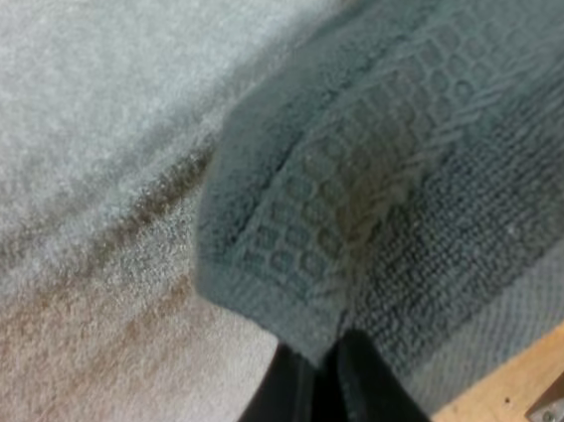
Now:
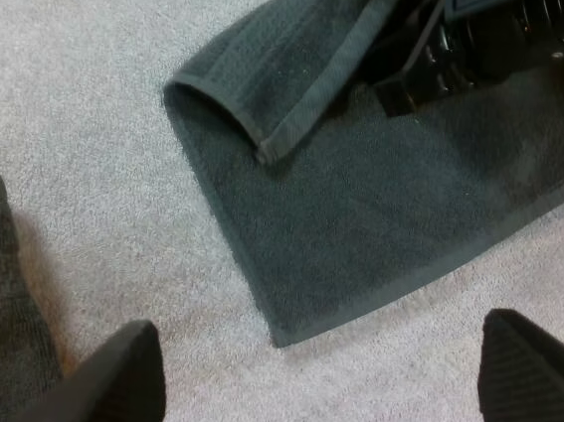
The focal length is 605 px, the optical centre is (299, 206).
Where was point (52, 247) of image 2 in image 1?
out of view
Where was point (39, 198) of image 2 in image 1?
out of view
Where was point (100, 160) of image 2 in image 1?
out of view
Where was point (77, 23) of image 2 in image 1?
out of view
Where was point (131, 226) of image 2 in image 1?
out of view
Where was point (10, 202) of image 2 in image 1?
out of view
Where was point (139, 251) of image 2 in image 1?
out of view
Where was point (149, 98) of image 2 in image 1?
out of view
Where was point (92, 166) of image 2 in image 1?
out of view
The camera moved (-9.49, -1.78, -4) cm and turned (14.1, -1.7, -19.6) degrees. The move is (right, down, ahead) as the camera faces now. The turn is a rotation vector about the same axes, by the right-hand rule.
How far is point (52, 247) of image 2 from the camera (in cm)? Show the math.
Match in image 1: out of view, so can't triangulate
Depth by eye ≈ 35.3 cm
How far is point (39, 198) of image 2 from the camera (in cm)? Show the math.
Match in image 1: out of view, so can't triangulate
Depth by eye ≈ 35.6 cm
